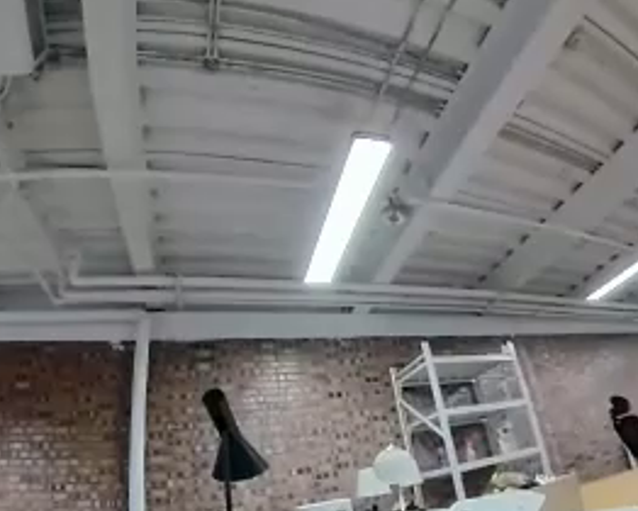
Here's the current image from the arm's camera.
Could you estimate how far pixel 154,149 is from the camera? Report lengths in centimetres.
223.4 centimetres from the camera.

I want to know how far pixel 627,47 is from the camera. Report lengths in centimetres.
180.6 centimetres or so.

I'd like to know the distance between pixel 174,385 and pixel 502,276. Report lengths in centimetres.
I'd say 333.9 centimetres.

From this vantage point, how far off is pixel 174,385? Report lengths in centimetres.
Roughly 268.7 centimetres from the viewpoint.

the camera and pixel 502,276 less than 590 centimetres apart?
yes

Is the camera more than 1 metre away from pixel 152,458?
yes

